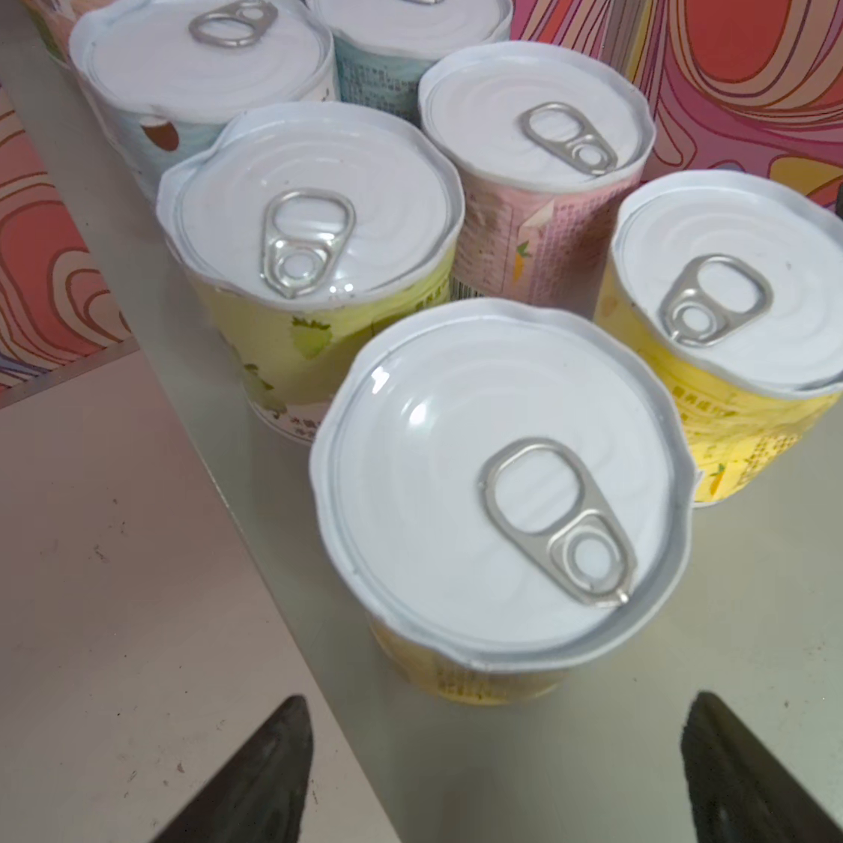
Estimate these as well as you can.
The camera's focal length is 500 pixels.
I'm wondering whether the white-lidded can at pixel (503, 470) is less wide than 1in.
no

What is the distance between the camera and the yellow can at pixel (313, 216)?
129mm

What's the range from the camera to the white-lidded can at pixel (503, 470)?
101mm

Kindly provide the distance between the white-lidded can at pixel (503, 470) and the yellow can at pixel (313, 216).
81mm

